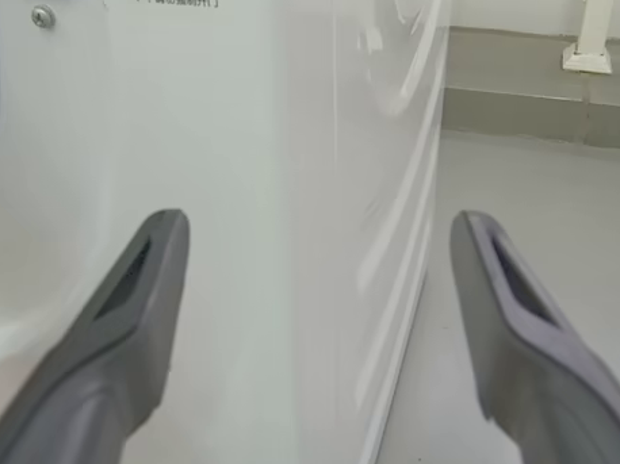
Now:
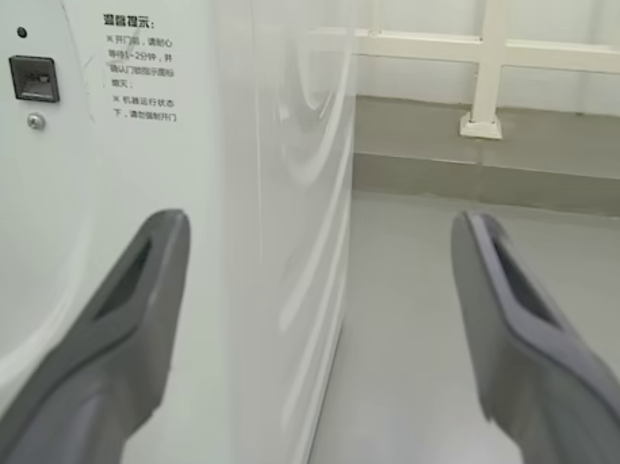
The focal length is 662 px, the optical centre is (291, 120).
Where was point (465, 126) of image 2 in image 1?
[568, 59]
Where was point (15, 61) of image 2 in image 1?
out of view
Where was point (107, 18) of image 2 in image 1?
out of view
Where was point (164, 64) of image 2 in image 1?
out of view
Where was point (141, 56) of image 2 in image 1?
out of view
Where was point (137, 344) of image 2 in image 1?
on the gripper
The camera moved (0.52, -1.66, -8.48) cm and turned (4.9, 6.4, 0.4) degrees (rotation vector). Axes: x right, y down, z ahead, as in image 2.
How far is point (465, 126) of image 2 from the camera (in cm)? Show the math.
Match in image 1: (568, 59)
Lens distortion: small
With the camera's turn undone = (568, 59) rotated by (-4.9, -6.4, -0.4) degrees = (483, 116)
Disparity in x = 483 - 465 = 18 px
Pixels from centre = 483 - 291 = 192 px
Depth = (focal length * move right - pixels from centre * move ahead) / disparity = (662 * 0.52 - 192 * (-8.48)) / 18 = (344.24 - (-1628.16)) / 18 = 1972.4 / 18 = 109.6 cm
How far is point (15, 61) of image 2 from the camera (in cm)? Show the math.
Match in image 1: out of view, so can't triangulate
Depth: about 30.3 cm
